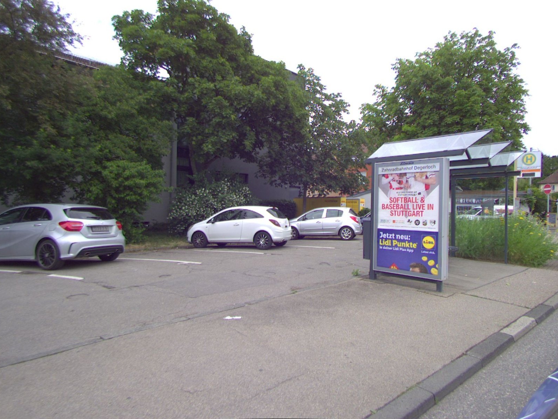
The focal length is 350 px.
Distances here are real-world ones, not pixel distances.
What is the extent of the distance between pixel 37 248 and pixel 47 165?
3428mm

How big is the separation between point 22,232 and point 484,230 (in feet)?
39.9

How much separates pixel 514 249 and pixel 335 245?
5.41 m

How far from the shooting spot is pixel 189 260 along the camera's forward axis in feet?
29.1

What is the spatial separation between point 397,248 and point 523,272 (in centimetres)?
370

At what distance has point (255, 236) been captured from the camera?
1179 centimetres

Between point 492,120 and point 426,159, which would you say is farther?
point 492,120

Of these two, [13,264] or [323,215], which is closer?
[13,264]

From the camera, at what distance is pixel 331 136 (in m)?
19.0

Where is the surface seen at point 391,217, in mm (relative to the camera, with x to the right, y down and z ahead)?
(2127, 151, 6517)

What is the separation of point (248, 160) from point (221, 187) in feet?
18.4

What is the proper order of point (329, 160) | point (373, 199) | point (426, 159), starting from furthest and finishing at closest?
point (329, 160)
point (373, 199)
point (426, 159)

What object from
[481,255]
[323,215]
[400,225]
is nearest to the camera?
[400,225]

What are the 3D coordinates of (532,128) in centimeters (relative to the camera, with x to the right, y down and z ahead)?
(2367, -727, 3204)

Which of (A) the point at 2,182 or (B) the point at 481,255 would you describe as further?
(A) the point at 2,182

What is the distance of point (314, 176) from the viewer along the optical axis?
1930cm

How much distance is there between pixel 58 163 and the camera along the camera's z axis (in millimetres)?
10329

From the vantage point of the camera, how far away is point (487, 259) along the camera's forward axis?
9481 millimetres

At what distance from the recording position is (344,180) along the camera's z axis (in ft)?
65.2

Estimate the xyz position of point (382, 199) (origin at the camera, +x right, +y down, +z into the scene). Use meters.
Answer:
(2.00, -0.19, 6.65)

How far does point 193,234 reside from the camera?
41.7 feet

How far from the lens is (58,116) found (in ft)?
34.1

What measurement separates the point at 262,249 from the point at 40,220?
20.0ft
